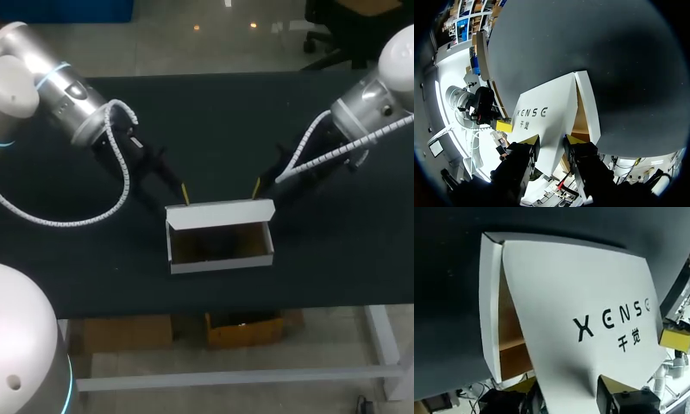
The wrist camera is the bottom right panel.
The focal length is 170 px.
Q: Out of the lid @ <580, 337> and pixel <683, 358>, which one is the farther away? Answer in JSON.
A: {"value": "pixel <683, 358>"}
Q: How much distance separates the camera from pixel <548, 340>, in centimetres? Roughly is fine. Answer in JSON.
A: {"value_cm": 10}
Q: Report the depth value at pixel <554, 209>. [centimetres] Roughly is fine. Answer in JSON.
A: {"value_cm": 13}
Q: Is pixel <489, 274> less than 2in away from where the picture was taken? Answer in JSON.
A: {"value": false}
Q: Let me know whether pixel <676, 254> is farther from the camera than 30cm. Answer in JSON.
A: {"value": true}
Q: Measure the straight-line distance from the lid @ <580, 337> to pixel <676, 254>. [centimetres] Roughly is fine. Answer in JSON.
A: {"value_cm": 47}
